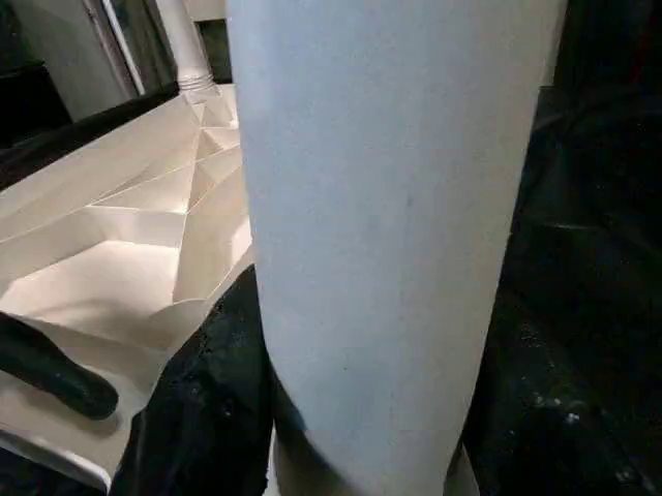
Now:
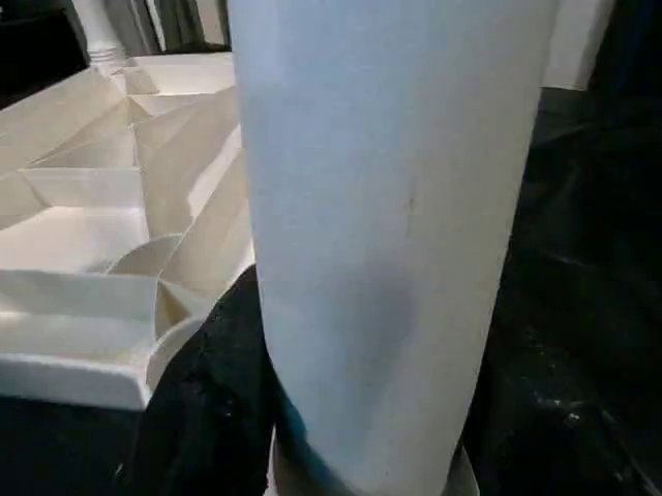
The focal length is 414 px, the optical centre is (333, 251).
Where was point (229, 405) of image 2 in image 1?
on the gripper
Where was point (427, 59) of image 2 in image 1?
out of view
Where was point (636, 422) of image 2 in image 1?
[646, 340]
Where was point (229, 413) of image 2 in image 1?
on the gripper
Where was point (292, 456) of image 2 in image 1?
on the gripper
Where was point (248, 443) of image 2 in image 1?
on the gripper
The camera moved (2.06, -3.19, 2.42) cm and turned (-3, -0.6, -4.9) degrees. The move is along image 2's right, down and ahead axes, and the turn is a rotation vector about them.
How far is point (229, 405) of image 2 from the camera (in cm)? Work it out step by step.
In image 1: it moves with the camera, so can't triangulate
Depth ≈ 6.0 cm
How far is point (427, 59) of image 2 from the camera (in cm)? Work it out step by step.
In image 1: out of view, so can't triangulate
Depth ≈ 4.4 cm
